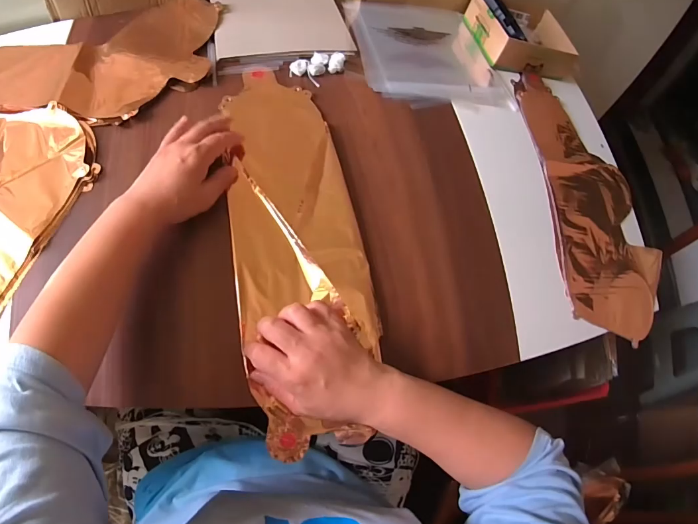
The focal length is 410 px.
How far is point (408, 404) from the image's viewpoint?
33.6 cm

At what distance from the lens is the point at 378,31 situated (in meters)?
0.555

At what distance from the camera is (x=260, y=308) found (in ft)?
1.271

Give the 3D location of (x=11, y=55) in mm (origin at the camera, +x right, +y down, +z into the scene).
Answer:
(-500, -319, 403)

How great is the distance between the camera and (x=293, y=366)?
325mm

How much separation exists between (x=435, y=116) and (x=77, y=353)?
0.495 meters

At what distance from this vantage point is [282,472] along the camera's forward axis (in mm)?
451

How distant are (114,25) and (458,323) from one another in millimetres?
630

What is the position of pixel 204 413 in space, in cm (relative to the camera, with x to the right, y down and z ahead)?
(-20.9, 24.1, 57.5)

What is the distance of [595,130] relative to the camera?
61.6cm

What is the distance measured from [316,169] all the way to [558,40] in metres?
0.535

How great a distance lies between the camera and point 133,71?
427mm

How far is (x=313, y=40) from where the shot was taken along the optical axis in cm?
50.8

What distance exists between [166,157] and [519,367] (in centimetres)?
65.0

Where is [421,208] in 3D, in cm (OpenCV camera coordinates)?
(8.6, -6.0, 47.2)

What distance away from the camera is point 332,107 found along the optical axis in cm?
48.6

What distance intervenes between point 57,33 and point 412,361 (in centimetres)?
67.7
